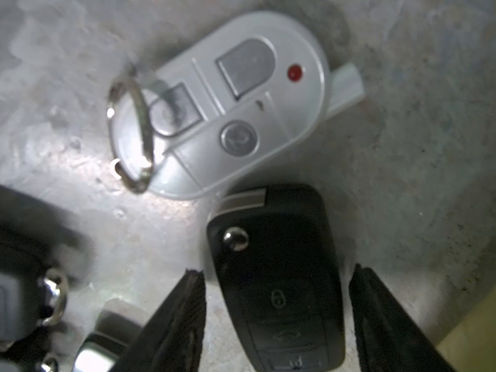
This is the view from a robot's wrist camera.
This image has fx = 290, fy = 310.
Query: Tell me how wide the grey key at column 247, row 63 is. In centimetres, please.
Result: 1.3 centimetres
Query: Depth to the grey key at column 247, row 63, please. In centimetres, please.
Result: 7.1 centimetres
